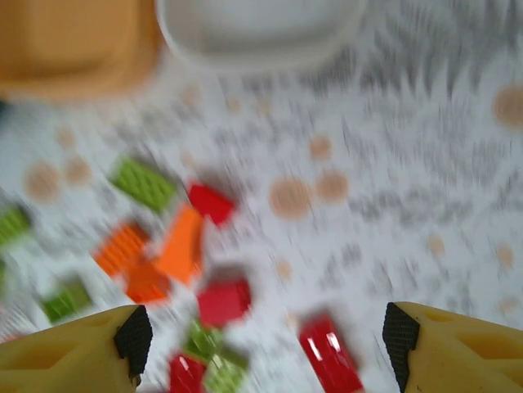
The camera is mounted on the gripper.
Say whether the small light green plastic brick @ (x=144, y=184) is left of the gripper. Yes.
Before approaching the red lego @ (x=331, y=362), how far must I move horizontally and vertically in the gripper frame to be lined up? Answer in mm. right 58; down 174
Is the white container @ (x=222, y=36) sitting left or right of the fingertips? left
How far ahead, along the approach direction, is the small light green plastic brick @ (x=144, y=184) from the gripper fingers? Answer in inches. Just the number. 8.5
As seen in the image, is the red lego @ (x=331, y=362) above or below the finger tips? Below.
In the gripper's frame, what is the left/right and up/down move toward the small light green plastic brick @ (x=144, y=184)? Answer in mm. left 116; down 49
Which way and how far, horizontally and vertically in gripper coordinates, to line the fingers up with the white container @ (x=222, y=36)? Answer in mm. left 39; up 82
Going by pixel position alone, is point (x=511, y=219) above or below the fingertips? Above.
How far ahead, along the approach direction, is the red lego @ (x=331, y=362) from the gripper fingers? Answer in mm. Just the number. 118
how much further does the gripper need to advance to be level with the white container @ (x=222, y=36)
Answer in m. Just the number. 0.275
